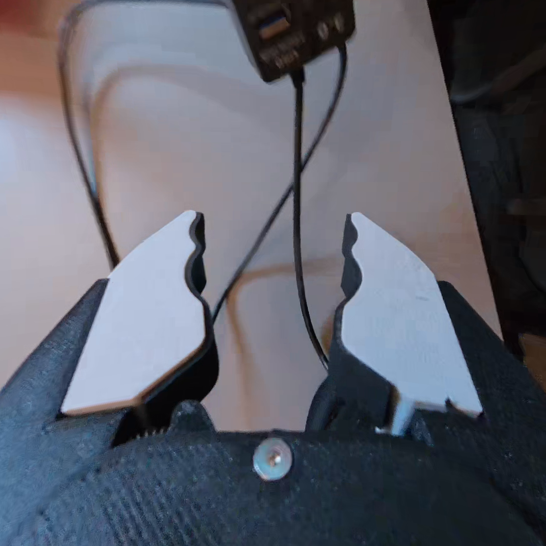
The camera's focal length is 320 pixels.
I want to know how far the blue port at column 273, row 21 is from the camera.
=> 11.4 cm
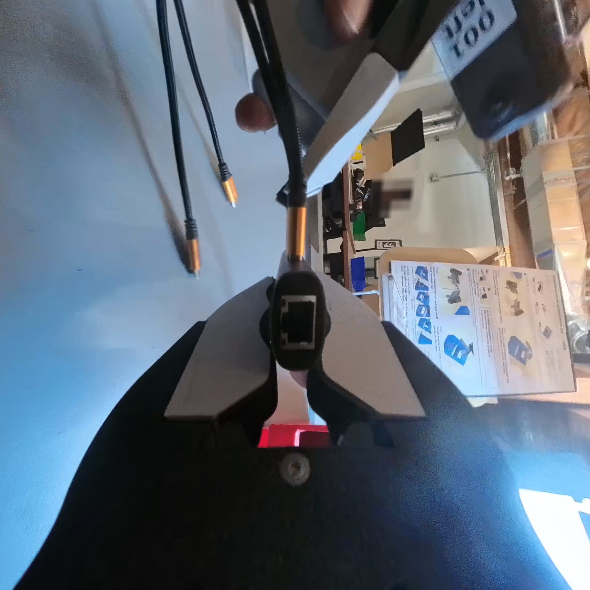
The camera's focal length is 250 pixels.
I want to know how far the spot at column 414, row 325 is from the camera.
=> 52.3 cm
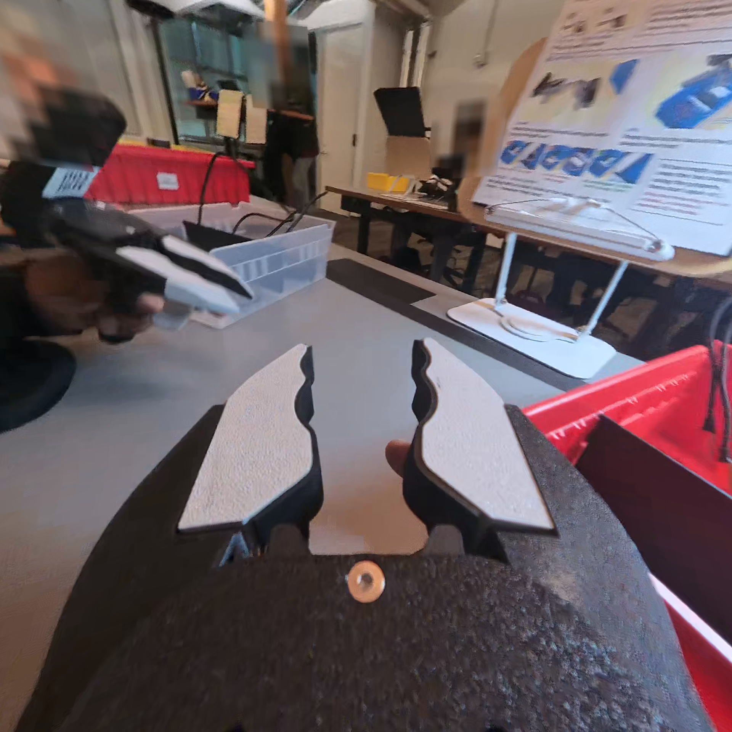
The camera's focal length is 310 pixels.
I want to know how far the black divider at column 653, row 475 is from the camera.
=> 18.4 cm
